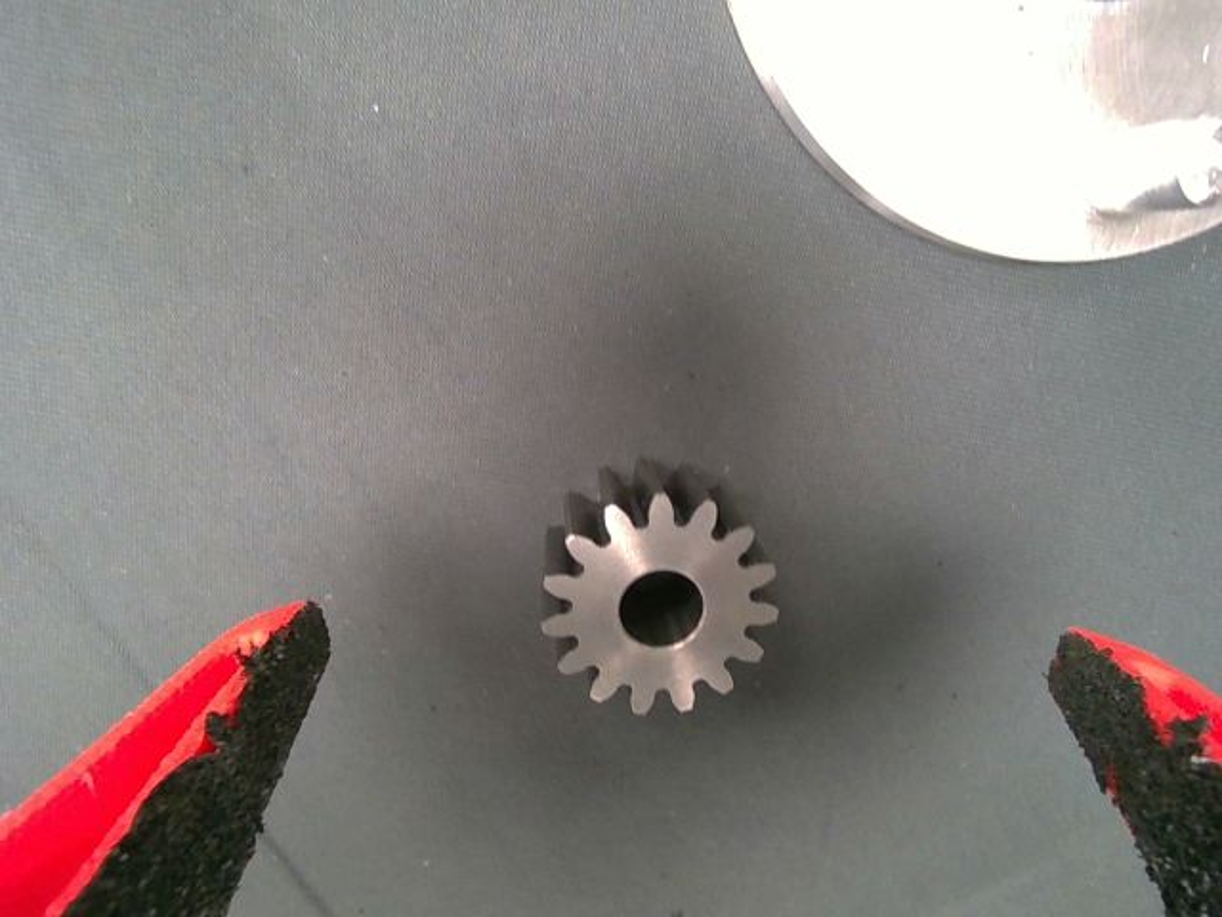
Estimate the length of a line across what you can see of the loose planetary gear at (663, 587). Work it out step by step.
Actual span ≈ 4.2 cm
Edge pixels: (630, 693), (698, 478)
Span in pixels = √((698 - 630)² + (693 - 478)²) = 225 px
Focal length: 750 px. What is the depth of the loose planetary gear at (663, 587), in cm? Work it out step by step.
Depth = focal length × actual span / span in pixels = 750 × 4.2 / 225 = 14.0 cm
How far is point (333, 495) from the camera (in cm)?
13.7
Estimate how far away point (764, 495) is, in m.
0.145
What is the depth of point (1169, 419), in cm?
14.9
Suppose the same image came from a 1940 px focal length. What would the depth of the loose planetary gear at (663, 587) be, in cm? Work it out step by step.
Depth = focal length × actual span / span in pixels = 1940 × 4.2 / 225 = 36.2 cm
